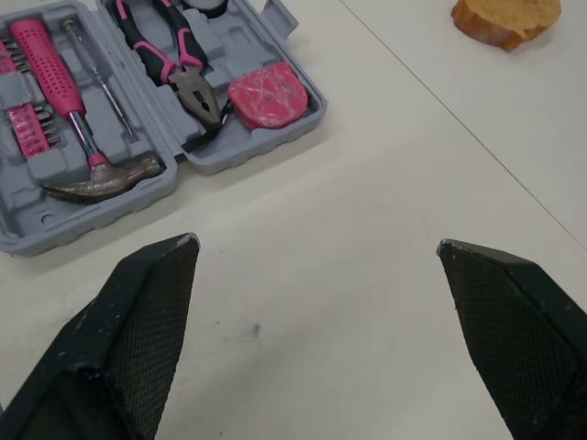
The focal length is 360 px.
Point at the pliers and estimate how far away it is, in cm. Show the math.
Pixel: (196, 93)
Opposite edges: (149, 75), (198, 44)
Apparent size = sqrt((198 - 149)^2 + (75 - 44)^2) = 58 px
True size: about 4.9 cm
Distance = focal length * true size / apparent size = 360 * 4.9 / 58 = 30.4 cm
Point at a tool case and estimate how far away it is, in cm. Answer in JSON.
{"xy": [243, 40], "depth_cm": 31.5}
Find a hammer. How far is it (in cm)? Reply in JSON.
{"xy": [111, 181], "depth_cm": 24.1}
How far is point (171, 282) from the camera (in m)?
0.080
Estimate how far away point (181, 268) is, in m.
0.087
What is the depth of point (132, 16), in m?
0.312
